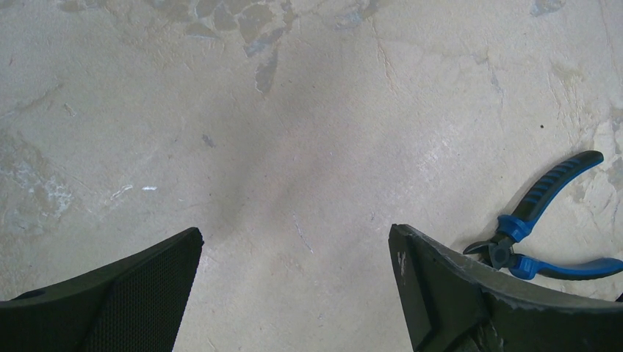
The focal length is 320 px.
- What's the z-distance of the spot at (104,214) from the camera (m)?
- 0.220 metres.
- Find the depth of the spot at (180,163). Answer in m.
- 0.226 metres.
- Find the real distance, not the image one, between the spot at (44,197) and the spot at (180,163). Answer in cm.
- 9.2 centimetres.
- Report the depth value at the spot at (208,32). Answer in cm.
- 22.4 centimetres.
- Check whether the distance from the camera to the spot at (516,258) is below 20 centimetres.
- No.
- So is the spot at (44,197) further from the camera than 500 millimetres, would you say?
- No.
